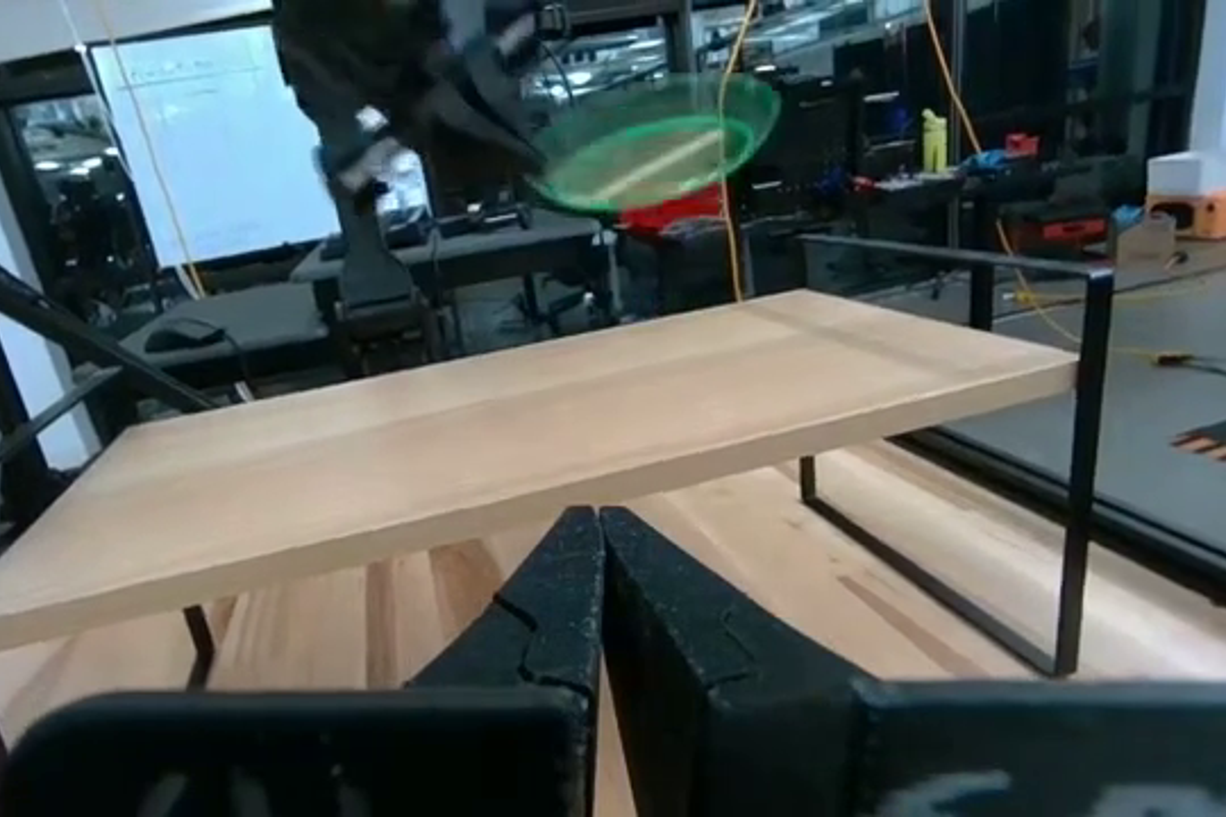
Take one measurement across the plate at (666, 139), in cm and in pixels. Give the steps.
Real size ≈ 6.7 cm
Edges: (641, 84), (668, 198)
Size in the image = √((668 - 641)² + (198 - 84)²) = 117 px
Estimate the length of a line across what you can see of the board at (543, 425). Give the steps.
Real size ≈ 39.9 cm
Edges: (5, 554), (959, 327)
Size in the image = √((959 - 5)² + (554 - 327)²) = 981 px
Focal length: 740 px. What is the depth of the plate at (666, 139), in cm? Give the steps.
Depth = focal length × real size / size in the image = 740 × 6.7 / 117 = 42.4 cm
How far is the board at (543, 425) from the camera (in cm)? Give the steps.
Depth = focal length × real size / size in the image = 740 × 39.9 / 981 = 30.1 cm
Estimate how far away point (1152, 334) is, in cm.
276.4
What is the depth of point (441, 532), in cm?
24.4
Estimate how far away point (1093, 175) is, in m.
3.585
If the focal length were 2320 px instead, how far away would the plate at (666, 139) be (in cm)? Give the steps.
Depth = focal length × real size / size in the image = 2320 × 6.7 / 117 = 132.9 cm
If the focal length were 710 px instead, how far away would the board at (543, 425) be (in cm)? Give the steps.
Depth = focal length × real size / size in the image = 710 × 39.9 / 981 = 28.9 cm
